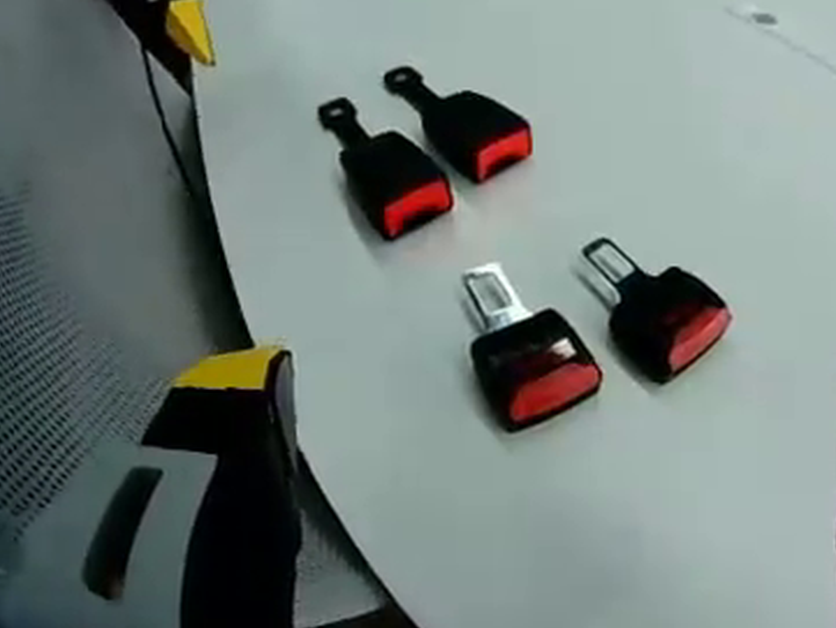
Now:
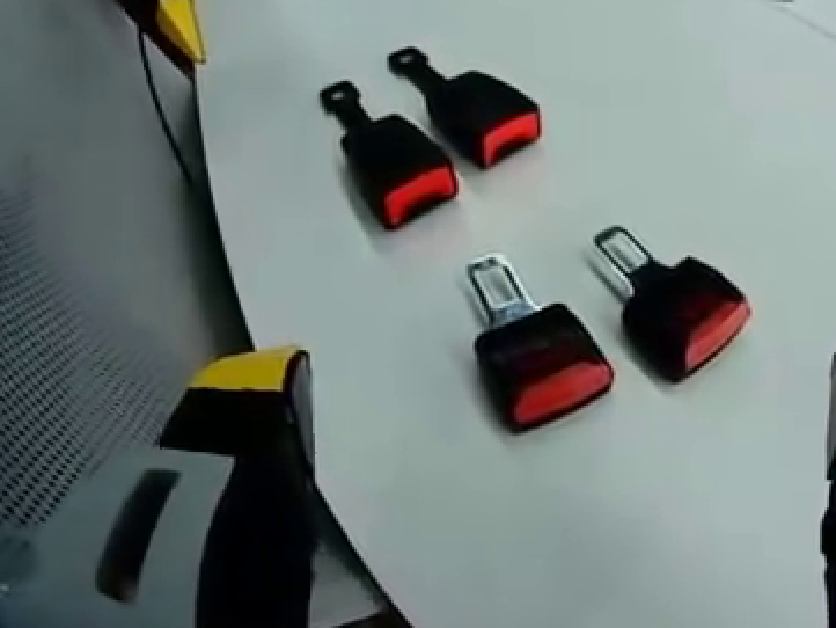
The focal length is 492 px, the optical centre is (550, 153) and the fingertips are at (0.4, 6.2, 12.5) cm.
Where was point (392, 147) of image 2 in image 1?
[389, 162]
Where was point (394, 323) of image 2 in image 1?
[393, 329]
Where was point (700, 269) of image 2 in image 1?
[683, 278]
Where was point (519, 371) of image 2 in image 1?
[514, 374]
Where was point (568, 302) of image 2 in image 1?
[559, 308]
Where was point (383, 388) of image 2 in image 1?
[383, 391]
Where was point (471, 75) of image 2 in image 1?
[465, 94]
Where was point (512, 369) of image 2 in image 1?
[507, 372]
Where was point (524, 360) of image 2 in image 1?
[518, 363]
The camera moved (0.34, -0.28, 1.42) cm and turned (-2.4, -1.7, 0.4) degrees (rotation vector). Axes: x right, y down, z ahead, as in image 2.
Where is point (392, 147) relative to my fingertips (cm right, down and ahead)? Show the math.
Same point in image 1: (389, 162)
Lens distortion: small
Corrected for the turn = (389, 162) rotated by (2.4, 1.7, -0.4) degrees = (405, 142)
Parallax in x = 405 - 392 = 13 px
Pixels from centre = 405 - 550 = -145 px
Depth = (focal length * move right - pixels from centre * move ahead) / parallax = (492 * 0.34 - (-145) * 1.42) / 13 = (167.28 - (-205.9)) / 13 = 373.18 / 13 = 28.7 cm
Right of the camera: about -9.6 cm
Down from the camera: about -0.4 cm
Offset = (right, down, depth) - fingertips = (-9.6, -0.4, 28.7) - (0.4, 6.2, 12.5) = (-10.0, -6.6, 16.2) cm
Between the fingers? no
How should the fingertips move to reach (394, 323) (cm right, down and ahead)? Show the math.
Same point in image 1: (393, 329)
Lens distortion: too large to triangulate
Depth by eye: about 22.7 cm
Right of the camera: about -7.8 cm
Down from the camera: about 8.5 cm
Offset = (right, down, depth) - fingertips = (-7.8, 8.5, 22.7) - (0.4, 6.2, 12.5) = (-8.2, 2.3, 10.2) cm
Between the fingers? no
